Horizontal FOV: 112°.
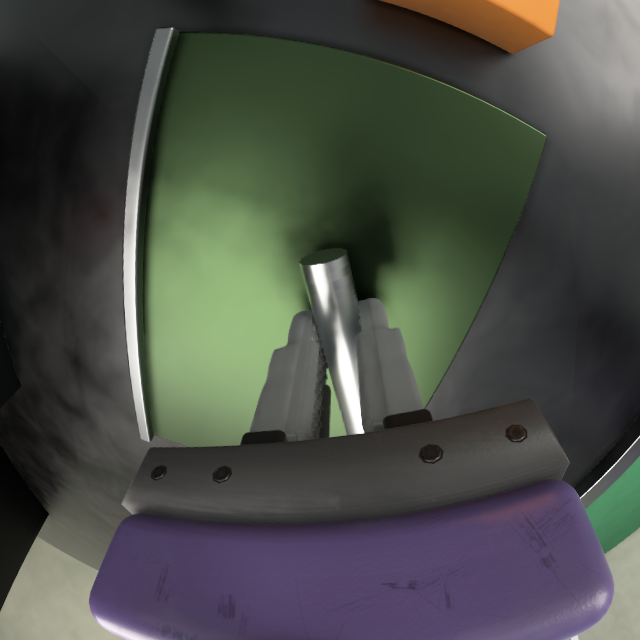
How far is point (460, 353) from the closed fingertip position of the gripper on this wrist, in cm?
8.9

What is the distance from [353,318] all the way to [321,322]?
14 millimetres

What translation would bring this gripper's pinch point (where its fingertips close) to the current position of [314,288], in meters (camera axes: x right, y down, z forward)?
(-0.013, -0.018, -0.024)

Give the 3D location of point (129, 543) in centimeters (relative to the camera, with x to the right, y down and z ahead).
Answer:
(-3.8, 4.5, 4.7)

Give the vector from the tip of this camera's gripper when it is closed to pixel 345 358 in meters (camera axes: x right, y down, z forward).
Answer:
(0.001, 0.012, -0.011)

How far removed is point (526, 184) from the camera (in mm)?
122

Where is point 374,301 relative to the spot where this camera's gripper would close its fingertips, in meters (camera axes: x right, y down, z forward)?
(0.013, -0.013, -0.014)

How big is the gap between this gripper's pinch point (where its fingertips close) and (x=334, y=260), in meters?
0.041

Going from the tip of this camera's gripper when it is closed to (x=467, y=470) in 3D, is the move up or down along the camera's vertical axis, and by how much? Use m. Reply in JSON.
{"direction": "down", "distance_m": 0.022}

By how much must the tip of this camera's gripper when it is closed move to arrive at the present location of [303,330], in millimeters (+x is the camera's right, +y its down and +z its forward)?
(-17, -1, -21)

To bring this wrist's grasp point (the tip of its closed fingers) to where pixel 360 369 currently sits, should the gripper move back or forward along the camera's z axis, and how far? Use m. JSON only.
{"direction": "back", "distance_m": 0.051}

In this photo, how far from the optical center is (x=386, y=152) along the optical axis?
4.82 inches

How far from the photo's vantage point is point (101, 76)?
0.393ft

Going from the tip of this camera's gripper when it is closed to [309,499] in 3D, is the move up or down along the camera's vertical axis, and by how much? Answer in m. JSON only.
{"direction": "down", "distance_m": 0.028}

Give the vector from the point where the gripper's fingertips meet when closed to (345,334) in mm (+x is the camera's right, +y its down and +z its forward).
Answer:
(0, 1, -16)

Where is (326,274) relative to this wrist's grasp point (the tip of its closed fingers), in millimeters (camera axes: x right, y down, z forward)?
(-8, -22, -29)

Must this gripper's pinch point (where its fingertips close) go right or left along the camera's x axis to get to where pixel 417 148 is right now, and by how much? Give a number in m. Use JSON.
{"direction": "right", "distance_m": 0.031}

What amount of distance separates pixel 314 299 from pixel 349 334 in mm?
21

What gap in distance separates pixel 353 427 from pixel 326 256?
9.0 centimetres

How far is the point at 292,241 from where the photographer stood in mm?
144
